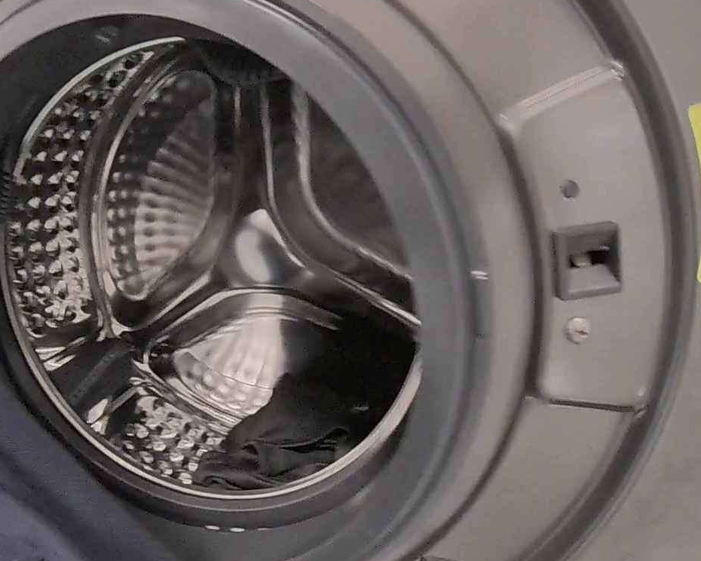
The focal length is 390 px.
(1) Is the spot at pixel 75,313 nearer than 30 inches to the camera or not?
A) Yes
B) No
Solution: A)
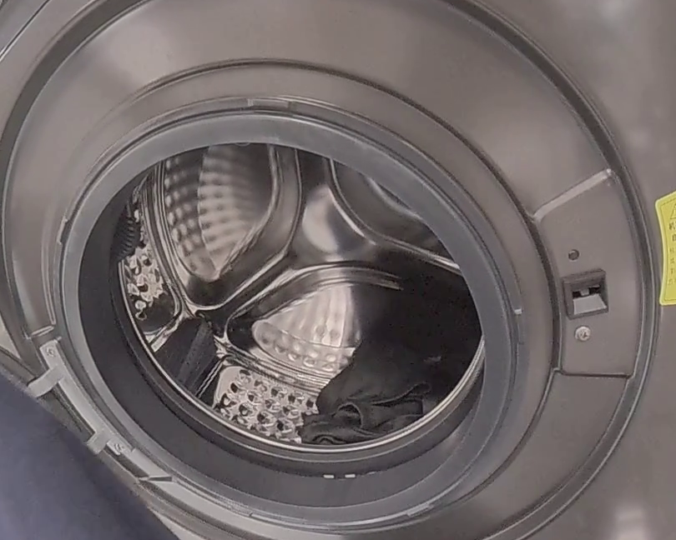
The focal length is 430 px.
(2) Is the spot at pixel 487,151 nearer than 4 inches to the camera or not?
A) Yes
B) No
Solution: B)
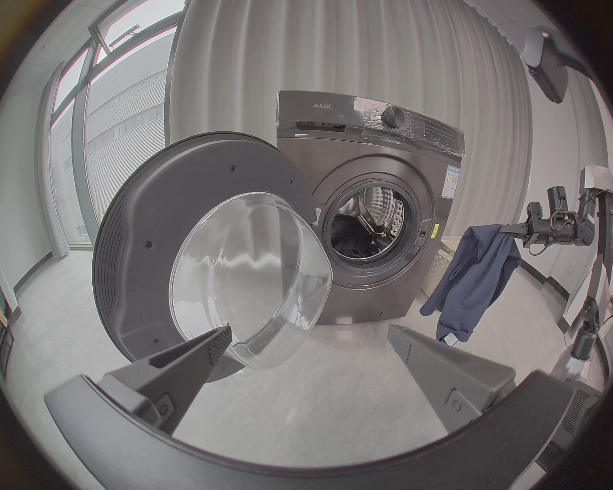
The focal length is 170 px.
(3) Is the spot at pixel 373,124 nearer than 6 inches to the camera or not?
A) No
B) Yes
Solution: A)
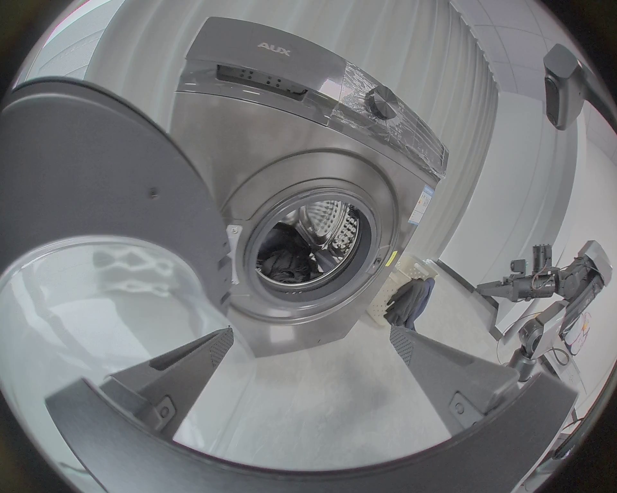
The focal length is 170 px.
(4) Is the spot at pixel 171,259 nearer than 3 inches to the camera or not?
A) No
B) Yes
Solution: A)
